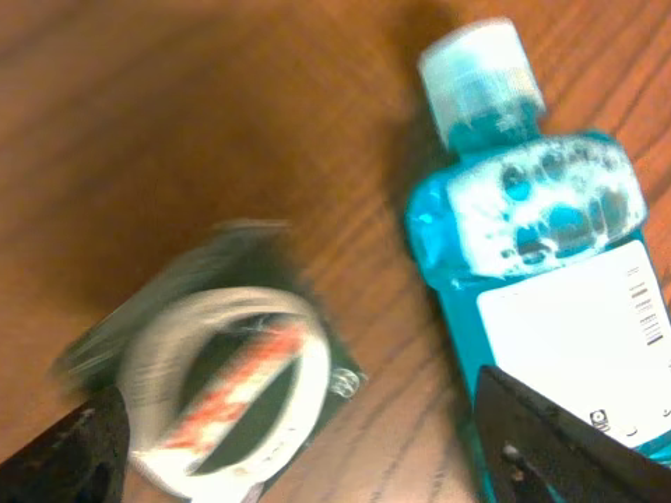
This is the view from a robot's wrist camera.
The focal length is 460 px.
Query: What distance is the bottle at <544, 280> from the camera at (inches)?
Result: 6 in
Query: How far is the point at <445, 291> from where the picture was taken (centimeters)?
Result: 15 cm
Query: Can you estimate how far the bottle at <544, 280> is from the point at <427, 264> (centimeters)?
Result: 3 cm
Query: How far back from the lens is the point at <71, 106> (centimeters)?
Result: 15 cm
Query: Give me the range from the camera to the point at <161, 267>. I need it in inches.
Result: 6 in
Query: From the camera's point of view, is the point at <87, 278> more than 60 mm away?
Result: yes
